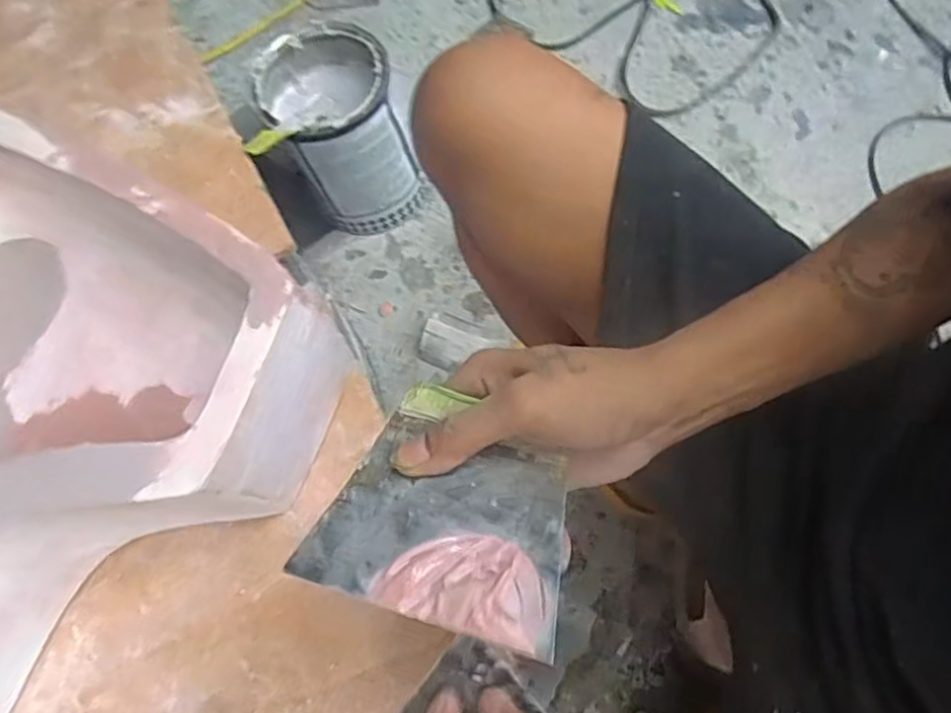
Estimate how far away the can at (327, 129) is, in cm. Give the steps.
Edges: (310, 27), (372, 235)
True span: about 27.0 cm
Span in the image = sqrt((372 - 310)^2 + (235 - 27)^2) = 217 px
Focal length: about 660 px
Depth = focal length * true span / span in the image = 660 * 27.0 / 217 = 82.1 cm
